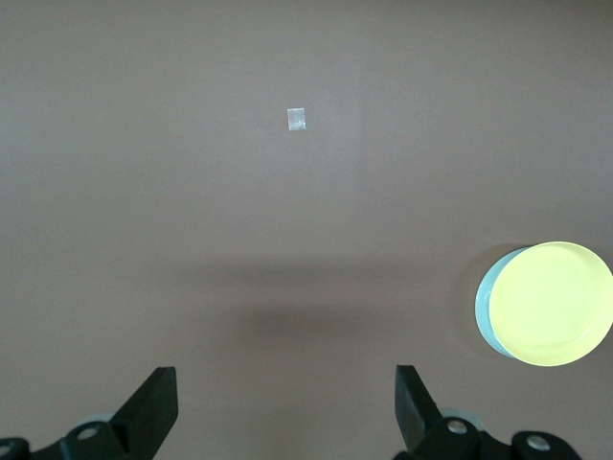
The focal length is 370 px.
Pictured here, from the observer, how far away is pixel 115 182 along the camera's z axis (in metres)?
0.534

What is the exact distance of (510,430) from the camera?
1.928 feet

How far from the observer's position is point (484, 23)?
1.666 ft

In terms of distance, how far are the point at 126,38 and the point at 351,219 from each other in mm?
402

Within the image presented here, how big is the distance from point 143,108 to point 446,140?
43.3 centimetres

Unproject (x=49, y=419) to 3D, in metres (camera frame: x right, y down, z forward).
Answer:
(-0.411, 0.292, 0.581)

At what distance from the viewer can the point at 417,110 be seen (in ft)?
1.716

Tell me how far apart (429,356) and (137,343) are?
44.9 cm

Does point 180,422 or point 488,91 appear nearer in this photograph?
point 488,91

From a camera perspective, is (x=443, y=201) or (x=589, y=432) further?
(x=589, y=432)

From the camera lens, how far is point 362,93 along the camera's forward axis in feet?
1.705

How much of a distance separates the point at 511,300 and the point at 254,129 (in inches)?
17.75

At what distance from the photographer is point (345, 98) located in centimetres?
52.0

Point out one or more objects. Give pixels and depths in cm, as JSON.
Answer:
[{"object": "yellow plate", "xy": [550, 303], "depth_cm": 54.6}]

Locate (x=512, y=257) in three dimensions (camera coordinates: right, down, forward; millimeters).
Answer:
(294, 33, 533)

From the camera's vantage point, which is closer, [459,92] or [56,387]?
[459,92]

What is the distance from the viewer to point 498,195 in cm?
53.9

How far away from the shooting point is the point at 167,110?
1.710 feet
